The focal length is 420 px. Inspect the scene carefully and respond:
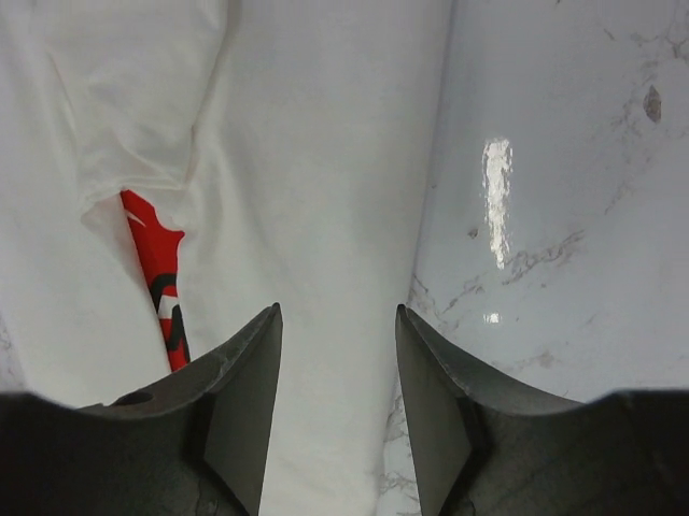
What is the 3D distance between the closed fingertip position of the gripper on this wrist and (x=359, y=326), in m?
0.075

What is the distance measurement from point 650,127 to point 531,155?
0.141ft

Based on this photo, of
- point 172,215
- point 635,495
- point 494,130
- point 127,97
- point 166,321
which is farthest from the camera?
point 166,321

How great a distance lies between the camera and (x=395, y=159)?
184 millimetres

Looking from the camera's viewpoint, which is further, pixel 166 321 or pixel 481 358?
pixel 166 321

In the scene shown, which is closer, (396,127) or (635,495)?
(635,495)

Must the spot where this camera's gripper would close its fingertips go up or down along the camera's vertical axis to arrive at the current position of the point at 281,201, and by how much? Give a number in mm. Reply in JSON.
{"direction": "up", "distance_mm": 48}

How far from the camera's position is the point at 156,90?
19.4 cm

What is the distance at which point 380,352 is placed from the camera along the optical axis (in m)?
0.226

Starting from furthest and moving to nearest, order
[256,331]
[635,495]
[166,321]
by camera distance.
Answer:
1. [166,321]
2. [256,331]
3. [635,495]

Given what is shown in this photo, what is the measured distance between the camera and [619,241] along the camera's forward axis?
17.8 centimetres

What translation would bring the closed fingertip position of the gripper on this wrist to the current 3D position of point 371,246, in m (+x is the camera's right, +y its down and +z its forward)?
(0.016, -0.027, 0.054)

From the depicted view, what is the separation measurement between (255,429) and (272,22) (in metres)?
0.155

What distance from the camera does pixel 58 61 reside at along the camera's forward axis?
0.198m

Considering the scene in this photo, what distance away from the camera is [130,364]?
271mm

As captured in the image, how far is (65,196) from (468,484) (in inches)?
9.73

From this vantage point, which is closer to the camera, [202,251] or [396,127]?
[396,127]

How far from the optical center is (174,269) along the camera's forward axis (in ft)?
0.760

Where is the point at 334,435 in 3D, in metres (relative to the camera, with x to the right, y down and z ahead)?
(-0.005, 0.109, 0.259)

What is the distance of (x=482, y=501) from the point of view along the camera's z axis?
0.214ft

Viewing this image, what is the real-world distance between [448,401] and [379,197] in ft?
0.420

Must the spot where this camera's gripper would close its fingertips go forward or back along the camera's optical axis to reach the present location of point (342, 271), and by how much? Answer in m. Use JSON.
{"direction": "forward", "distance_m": 0.062}

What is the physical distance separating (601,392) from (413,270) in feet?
0.372

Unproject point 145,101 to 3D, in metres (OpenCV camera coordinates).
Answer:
(-0.093, -0.074, 0.197)

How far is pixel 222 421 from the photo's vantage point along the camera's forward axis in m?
0.077

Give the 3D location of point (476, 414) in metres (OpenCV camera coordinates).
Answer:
(0.020, 0.023, 0.062)

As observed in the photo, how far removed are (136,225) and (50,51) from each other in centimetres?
8.9
